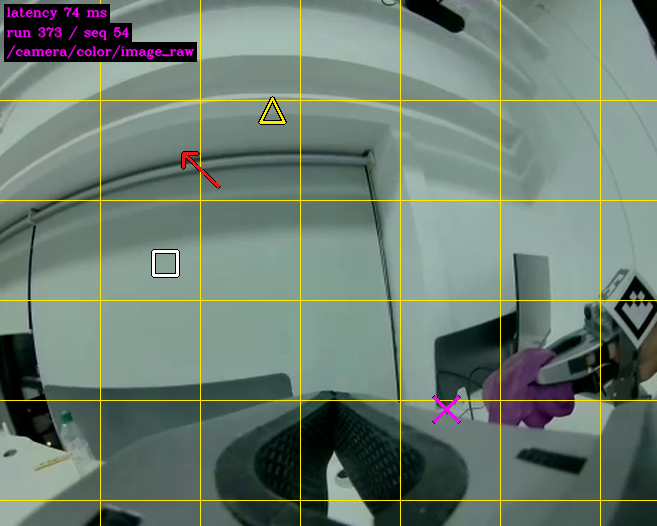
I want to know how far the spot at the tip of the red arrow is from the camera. The depth is 27.5in.
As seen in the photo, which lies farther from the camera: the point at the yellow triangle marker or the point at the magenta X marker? Looks like the point at the yellow triangle marker.
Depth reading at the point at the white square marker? About 26.1in.
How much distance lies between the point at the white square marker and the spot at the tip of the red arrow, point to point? My estimate is 17.4in.
